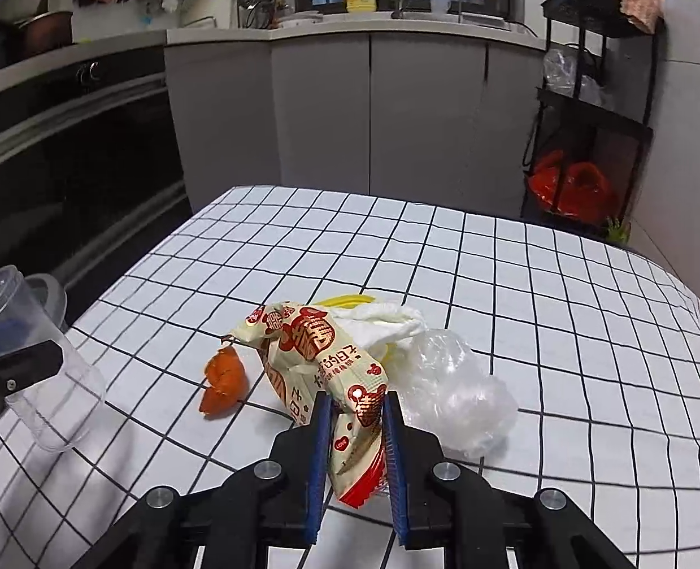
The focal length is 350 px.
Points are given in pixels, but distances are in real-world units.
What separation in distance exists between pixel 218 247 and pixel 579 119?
0.706 m

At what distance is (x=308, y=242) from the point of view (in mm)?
382

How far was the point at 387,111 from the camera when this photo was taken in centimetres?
102.5

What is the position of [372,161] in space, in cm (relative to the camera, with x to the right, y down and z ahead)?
(7.6, -42.5, 114.5)

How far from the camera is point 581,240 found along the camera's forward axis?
14.58 inches

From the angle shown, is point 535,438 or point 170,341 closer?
point 535,438

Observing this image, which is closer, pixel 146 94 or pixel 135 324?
pixel 135 324

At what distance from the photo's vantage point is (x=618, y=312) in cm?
27.5

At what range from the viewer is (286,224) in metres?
0.420

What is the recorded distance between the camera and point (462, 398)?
0.526 ft

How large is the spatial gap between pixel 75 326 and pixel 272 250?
0.234 m

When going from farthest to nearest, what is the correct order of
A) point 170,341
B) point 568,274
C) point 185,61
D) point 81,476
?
1. point 185,61
2. point 568,274
3. point 170,341
4. point 81,476

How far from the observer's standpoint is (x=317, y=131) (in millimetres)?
1138

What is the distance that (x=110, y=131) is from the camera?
542 millimetres

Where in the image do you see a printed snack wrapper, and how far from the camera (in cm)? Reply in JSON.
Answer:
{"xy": [318, 356], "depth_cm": 12.2}

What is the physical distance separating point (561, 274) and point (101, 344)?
1.531ft

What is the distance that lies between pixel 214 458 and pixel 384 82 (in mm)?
1104

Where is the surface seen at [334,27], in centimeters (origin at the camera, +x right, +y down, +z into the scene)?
(-5.1, -82.4, 88.6)
